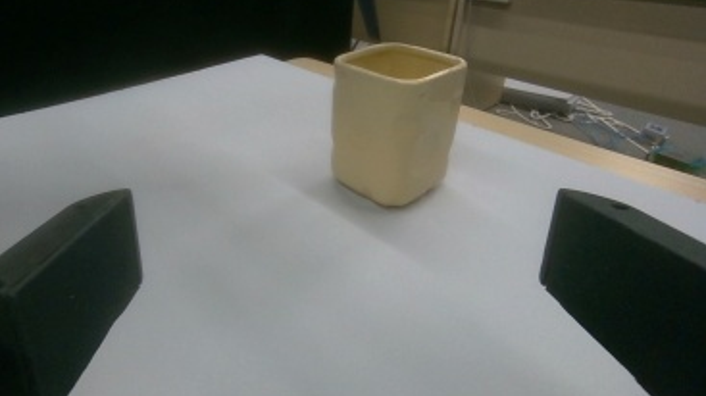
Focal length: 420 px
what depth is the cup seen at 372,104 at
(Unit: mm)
302 millimeters.
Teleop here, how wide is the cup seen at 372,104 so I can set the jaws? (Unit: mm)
97 millimeters.
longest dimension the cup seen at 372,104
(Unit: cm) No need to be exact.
14 centimeters.
